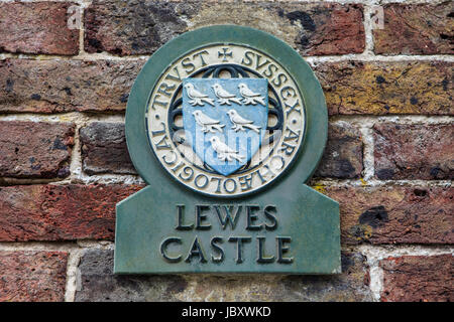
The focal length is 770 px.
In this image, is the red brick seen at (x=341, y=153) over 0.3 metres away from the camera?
yes
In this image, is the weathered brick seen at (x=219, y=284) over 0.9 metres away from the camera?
no
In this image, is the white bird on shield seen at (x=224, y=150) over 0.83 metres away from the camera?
no
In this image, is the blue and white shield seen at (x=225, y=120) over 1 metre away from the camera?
no
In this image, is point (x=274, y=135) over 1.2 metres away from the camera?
no
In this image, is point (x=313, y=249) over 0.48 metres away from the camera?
yes
